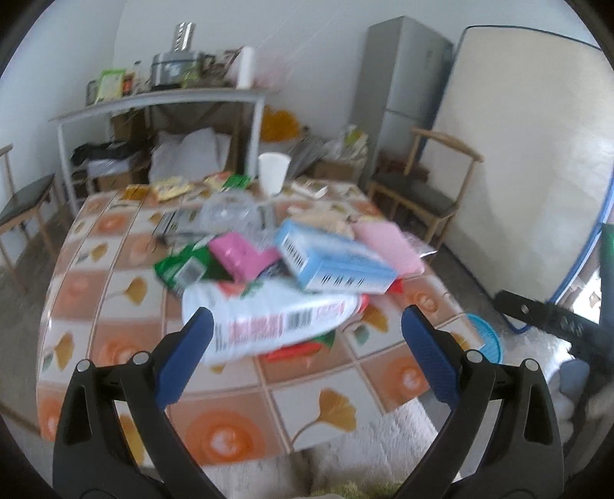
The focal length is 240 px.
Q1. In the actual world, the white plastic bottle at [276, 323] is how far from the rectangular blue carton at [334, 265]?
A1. About 6.8 cm, straight-line.

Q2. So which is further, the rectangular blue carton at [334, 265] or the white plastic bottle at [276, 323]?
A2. I think the rectangular blue carton.

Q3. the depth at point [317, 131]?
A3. Around 214.9 cm.

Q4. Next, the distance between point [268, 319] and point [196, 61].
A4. About 118.0 cm, straight-line.

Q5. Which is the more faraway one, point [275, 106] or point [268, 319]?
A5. Point [275, 106] is the farther one.

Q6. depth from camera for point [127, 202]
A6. Approximately 40.7 cm.

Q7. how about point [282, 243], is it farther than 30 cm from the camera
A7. No

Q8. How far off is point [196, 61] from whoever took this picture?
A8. Maybe 74.9 cm.

